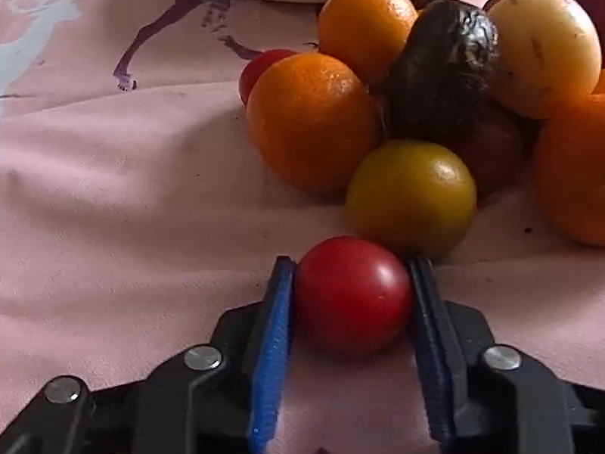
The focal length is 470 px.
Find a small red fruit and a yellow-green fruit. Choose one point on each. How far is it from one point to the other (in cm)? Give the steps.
Small red fruit: pixel (354, 293), depth ≈ 10.2 cm
Yellow-green fruit: pixel (411, 197), depth ≈ 11.8 cm
Gap in the image plane ≈ 2.5 cm
Depth gap = 11.8 − 10.2 = 1.6 cm
Straight-line distance = √(gap in the image plane² + depth gap²) = √(2.5² + 1.6²) = 3.0 cm
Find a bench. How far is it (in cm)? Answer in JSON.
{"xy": [17, 188], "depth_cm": 16.6}
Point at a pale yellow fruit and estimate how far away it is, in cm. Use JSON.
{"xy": [547, 53], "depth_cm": 12.7}
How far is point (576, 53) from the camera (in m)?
0.127
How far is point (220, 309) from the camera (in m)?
0.125
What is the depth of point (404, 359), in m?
0.108
